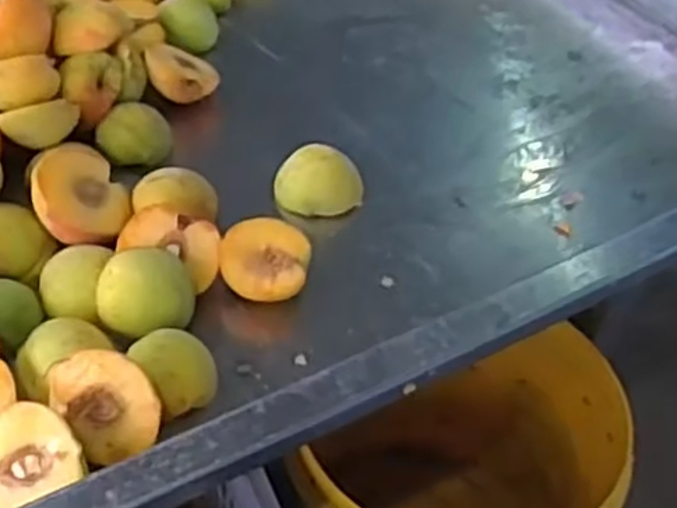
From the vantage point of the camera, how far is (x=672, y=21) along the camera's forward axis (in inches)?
31.35

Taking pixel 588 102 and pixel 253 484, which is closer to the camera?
pixel 253 484

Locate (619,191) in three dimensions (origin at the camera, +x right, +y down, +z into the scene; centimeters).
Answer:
(19.5, -4.2, 64.2)

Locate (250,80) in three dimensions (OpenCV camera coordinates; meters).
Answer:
(-0.075, -0.145, 0.727)

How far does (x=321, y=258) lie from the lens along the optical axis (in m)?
0.581

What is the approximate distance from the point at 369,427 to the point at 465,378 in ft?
0.452

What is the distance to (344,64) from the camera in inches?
28.87

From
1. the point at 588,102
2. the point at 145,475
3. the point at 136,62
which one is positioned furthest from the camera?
the point at 588,102

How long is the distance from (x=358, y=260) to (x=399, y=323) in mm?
62

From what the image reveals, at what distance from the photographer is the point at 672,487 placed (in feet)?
3.082

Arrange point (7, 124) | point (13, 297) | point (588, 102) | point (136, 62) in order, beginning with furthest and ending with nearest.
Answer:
1. point (588, 102)
2. point (136, 62)
3. point (7, 124)
4. point (13, 297)

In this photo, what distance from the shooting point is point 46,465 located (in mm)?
417

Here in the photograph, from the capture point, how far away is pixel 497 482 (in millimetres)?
895

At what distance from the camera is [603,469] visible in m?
0.728

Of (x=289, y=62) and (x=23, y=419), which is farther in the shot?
(x=289, y=62)

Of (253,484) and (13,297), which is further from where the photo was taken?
(253,484)

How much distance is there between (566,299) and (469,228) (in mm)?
124

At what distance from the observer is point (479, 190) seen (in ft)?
2.098

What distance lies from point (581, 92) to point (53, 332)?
0.470 m

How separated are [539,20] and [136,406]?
536 millimetres

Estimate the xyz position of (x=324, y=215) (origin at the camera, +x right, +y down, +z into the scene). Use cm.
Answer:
(-1.1, -2.6, 60.4)

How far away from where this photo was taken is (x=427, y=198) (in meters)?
0.632

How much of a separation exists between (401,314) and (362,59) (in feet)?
0.903
